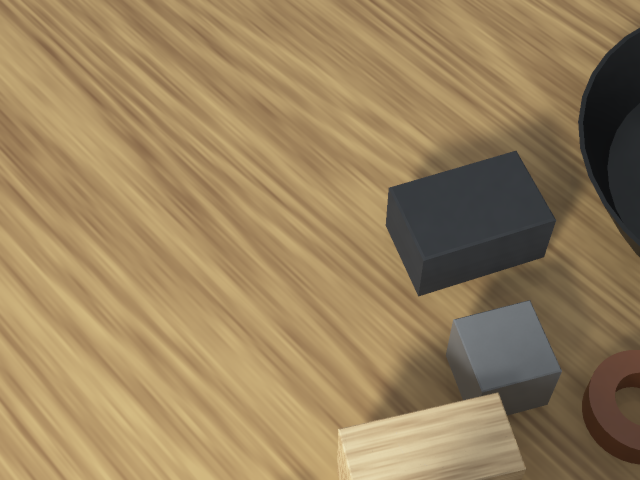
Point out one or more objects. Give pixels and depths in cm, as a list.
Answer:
- block (504, 357): 54.2 cm

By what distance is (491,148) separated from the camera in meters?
0.675

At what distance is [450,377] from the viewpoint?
0.585 metres

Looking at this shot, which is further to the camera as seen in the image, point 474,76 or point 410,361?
point 474,76

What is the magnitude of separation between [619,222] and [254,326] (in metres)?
0.221

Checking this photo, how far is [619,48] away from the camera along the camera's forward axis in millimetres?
662

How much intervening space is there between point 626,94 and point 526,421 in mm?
242

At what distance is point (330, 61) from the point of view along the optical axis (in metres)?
0.718

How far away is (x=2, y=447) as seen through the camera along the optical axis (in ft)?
1.853

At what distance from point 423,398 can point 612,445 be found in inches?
4.14

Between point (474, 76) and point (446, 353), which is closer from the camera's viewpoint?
point (446, 353)

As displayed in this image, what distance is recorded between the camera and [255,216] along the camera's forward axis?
25.48 inches

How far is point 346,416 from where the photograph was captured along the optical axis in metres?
0.573

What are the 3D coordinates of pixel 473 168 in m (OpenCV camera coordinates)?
(0.092, -0.043, 0.612)

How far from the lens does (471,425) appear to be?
1.647 feet

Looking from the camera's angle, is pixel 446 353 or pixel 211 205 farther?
pixel 211 205

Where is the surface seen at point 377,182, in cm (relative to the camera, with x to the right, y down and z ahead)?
(3.7, -3.7, 66.1)

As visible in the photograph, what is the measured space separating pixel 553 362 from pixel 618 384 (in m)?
0.052
